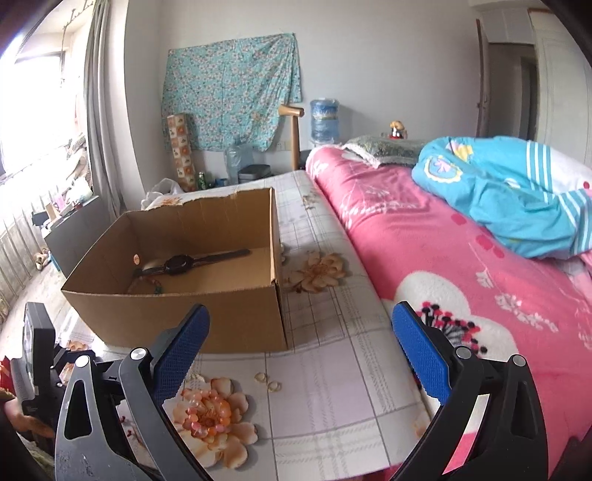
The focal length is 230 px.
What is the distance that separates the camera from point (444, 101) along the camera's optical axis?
5.338 ft

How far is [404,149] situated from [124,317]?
0.85 metres

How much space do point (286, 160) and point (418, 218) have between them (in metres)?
1.84

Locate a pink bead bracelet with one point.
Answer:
(201, 407)

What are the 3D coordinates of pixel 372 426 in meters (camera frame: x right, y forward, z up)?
(0.056, 0.131, -0.146)

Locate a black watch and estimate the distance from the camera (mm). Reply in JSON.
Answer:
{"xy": [184, 263], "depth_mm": 338}

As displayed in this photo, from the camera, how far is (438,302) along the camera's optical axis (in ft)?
0.71

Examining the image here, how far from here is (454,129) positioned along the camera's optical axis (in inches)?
70.72

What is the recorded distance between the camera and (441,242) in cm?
31.5

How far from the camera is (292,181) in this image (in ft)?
2.08

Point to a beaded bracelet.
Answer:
[147,286]

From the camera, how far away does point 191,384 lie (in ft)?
0.60

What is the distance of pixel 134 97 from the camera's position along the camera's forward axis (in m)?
1.16

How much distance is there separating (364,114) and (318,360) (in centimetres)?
211.2

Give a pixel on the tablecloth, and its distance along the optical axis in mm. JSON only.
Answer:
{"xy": [333, 370], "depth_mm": 187}

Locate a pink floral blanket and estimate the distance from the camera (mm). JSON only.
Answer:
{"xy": [462, 259], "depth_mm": 278}

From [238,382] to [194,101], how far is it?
2.24m

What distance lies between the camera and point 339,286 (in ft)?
0.90

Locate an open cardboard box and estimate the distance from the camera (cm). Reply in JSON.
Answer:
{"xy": [237, 319], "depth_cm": 18.2}

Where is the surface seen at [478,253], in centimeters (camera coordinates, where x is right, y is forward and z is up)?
(28.5, 28.8, -1.6)

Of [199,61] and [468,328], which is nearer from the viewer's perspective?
[468,328]

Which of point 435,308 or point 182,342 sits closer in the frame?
point 182,342

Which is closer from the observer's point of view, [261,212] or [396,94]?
[261,212]
